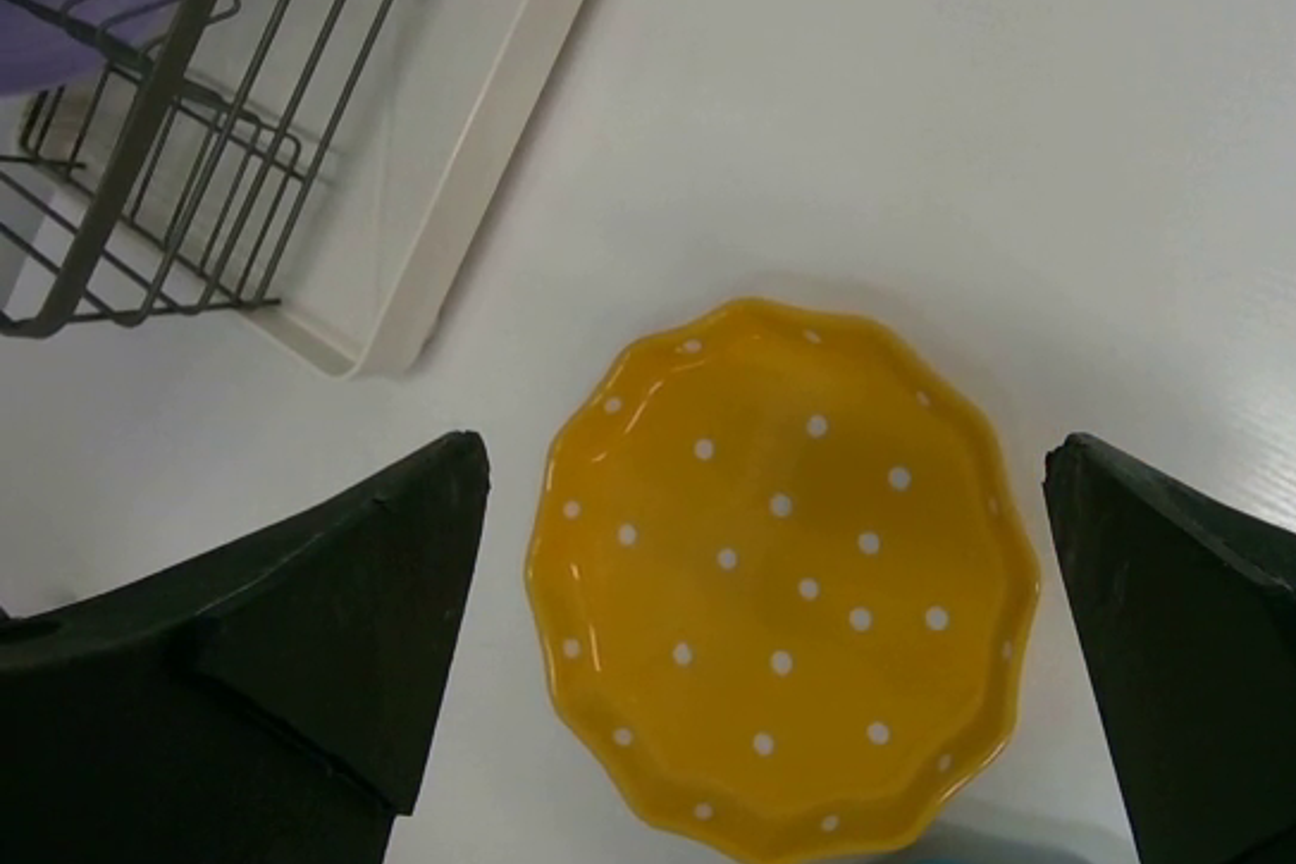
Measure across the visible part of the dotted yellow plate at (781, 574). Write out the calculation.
Actual size ≈ 18.9 cm
Opposite edges: (533, 543), (1027, 630)
Apparent size = √((1027 − 533)² + (630 − 543)²) = 502 px
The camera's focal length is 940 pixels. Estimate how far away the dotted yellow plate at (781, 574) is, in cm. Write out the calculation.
Distance = focal length × actual size / apparent size = 940 × 18.9 / 502 = 35.4 cm
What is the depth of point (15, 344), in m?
0.54
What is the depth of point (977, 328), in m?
0.34
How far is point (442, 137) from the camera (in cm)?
42.1
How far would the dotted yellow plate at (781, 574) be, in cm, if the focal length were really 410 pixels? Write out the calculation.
Distance = focal length × actual size / apparent size = 410 × 18.9 / 502 = 15.4 cm
